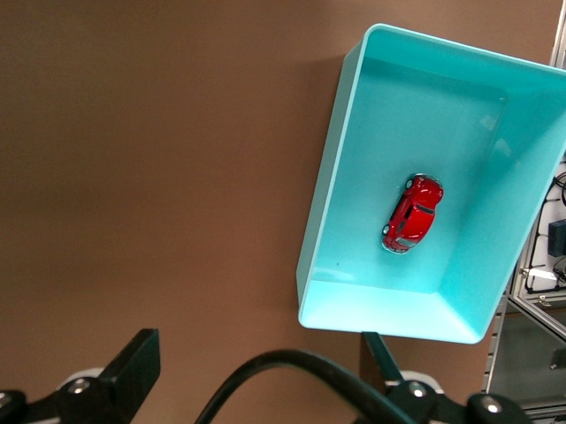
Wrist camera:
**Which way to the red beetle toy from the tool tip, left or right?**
right

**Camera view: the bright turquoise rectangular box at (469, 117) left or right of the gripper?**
right

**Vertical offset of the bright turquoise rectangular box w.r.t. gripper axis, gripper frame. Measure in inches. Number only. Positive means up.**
6.0

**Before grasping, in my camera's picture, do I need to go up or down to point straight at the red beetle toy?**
up

